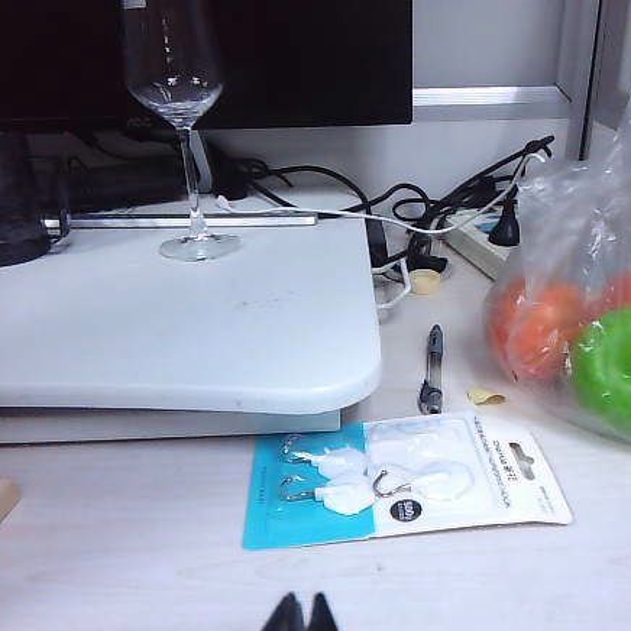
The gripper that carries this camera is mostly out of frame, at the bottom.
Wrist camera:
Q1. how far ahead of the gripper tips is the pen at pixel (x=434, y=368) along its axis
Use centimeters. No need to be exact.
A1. 36 cm

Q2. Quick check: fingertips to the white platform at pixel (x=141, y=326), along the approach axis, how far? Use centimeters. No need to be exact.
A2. 34 cm

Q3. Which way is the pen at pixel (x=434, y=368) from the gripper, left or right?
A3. Right

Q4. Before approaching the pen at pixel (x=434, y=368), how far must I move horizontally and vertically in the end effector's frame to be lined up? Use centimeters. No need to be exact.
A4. 5 cm right and 20 cm down

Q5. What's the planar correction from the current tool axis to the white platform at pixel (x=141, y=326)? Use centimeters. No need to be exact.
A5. 16 cm left and 15 cm down

